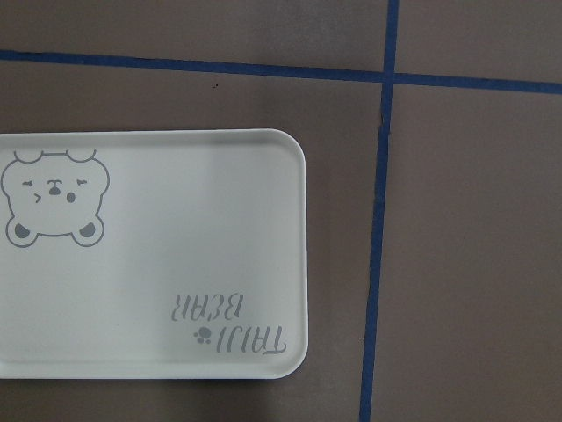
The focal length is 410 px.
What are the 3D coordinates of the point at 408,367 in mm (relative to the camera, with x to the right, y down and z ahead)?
(116, 145, 371)

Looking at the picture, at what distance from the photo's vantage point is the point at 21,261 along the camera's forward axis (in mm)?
379

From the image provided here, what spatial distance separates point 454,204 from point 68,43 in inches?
15.55

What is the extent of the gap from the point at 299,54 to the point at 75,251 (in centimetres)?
28.0

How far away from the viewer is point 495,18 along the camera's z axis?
380mm

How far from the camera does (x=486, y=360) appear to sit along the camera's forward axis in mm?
370

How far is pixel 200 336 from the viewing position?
1.228ft

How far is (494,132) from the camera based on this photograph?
1.237ft

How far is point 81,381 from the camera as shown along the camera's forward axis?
1.234 ft

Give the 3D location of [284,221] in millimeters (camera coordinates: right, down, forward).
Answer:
(3, 11, 375)

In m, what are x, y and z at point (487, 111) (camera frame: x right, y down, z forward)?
(0.191, -0.092, 0.378)

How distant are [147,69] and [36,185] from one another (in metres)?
0.151

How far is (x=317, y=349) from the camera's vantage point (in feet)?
1.224

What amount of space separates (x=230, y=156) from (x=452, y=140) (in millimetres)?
207

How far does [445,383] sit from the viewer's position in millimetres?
370

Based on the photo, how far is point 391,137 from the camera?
37.8 centimetres

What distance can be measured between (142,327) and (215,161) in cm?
16.8

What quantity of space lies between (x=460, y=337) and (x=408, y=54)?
0.266m
